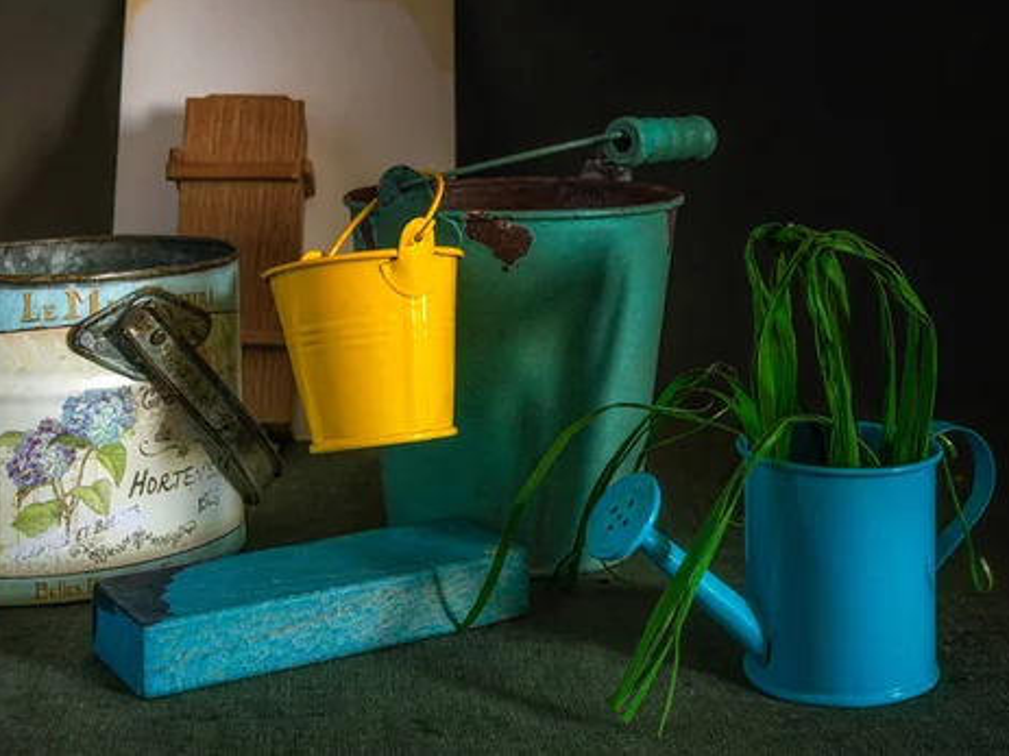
Prompt: Identify the larger of the small wooden block near [297, 604] and the yellow metal bucket near [373, 338]. Answer in a sentence.
Response: In actual size, the bigger of the yellow metal bucket near [373, 338] and the small wooden block near [297, 604] is the small wooden block.

Prompt: How wide do my fingers need to spread to hold the yellow metal bucket near [373, 338]? Answer in a sentence.
Response: The span of the yellow metal bucket near [373, 338] from edge to edge is 6.5 cm.

Prompt: how wide would u say the green metal bucket near [537, 349] is
Answer in a sentence.
Response: In reality, the green metal bucket near [537, 349] is 14.6 cm wide.

Prompt: How wide is the blue watering can near [822, 571], so I know how far to open the claw? Answer in a sentence.
Response: The blue watering can near [822, 571] is approximately 12.3 cm in width.

